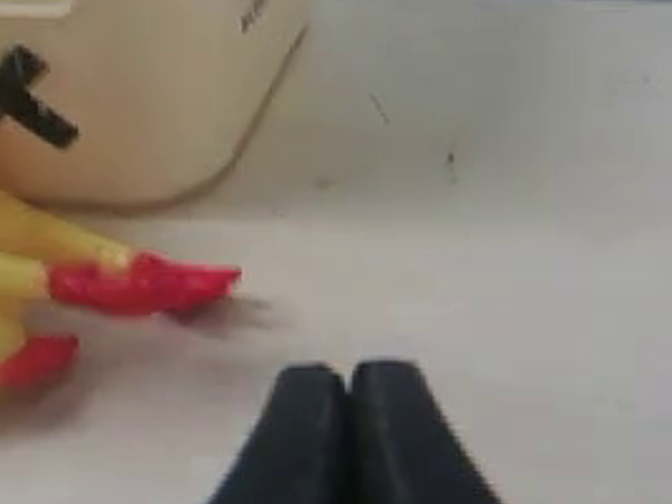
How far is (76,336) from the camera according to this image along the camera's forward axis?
44.6cm

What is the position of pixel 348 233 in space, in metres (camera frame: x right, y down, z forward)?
(0.005, -0.008, 0.505)

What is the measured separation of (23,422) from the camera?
427mm

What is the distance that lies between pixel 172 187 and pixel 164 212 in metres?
0.011

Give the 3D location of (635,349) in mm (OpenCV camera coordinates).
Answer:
(104, 33, 437)

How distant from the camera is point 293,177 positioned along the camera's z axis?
54.3cm

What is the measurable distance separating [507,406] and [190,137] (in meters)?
0.183

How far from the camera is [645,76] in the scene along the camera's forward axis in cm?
60.3

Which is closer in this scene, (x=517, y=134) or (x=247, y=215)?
(x=247, y=215)

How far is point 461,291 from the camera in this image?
1.539 ft

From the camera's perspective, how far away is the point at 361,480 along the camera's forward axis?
0.097m

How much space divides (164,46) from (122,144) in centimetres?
4.8

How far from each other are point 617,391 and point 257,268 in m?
0.148

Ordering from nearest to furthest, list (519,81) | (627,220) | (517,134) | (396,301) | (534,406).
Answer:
(534,406) < (396,301) < (627,220) < (517,134) < (519,81)

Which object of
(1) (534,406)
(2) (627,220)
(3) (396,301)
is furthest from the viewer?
(2) (627,220)

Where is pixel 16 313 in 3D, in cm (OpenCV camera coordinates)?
(-11.0, 2.1, 43.5)

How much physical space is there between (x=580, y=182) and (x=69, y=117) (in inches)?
8.45

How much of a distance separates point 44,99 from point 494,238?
18.9 cm

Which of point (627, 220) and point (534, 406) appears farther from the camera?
point (627, 220)

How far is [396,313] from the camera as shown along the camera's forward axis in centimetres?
46.0

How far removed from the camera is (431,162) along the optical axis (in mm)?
547

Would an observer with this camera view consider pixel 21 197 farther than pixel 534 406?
Yes

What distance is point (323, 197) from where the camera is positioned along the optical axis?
52.9 cm
